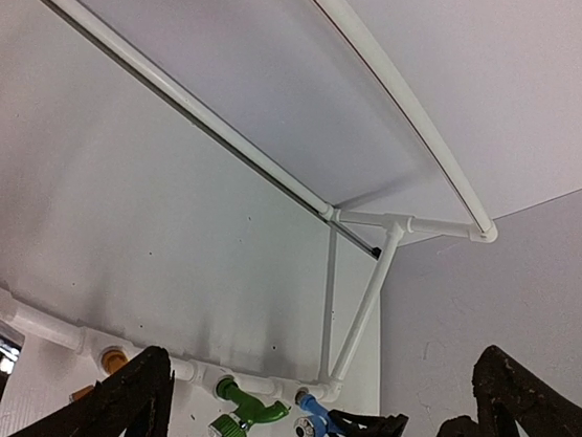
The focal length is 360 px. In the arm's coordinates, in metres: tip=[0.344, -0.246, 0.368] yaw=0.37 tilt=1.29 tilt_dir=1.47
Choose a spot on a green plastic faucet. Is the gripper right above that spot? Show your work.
Green plastic faucet: pixel (228, 430)
Going straight down, the gripper lands at: (32, 343)
Error right in the image ≈ 0.184 m
Error up in the image ≈ -0.051 m
Image right, in the arm's axes = (cos(yaw), sin(yaw)) = (cos(0.37), sin(0.37)) = (0.932, 0.362)
Image up, in the arm's axes = (-sin(yaw), cos(yaw)) = (-0.362, 0.932)
Move = error right × image right + error up × image up = 0.184 × (0.932, 0.362) + (-0.051) × (-0.362, 0.932) = (0.190, 0.019) m
New position = tip + move = (0.344, -0.246) + (0.190, 0.019) = (0.534, -0.227) m
Distance to move = √(0.190² + 0.019²) = 0.191 m
Lined up (within 0.02 m)? 0.191 ≥ 0.02, so no
